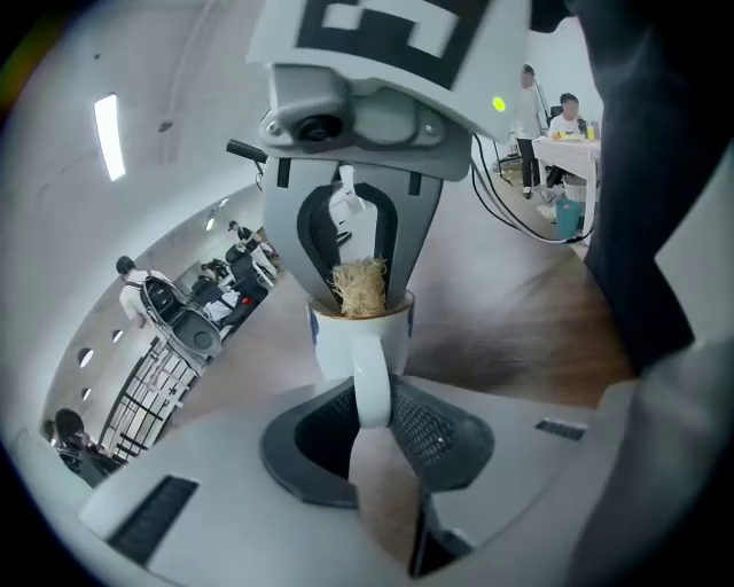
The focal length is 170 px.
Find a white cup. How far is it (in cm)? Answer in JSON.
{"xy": [365, 349], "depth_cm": 10.7}
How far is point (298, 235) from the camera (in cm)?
9.5
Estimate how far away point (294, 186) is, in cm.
7.9
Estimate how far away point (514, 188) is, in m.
0.369
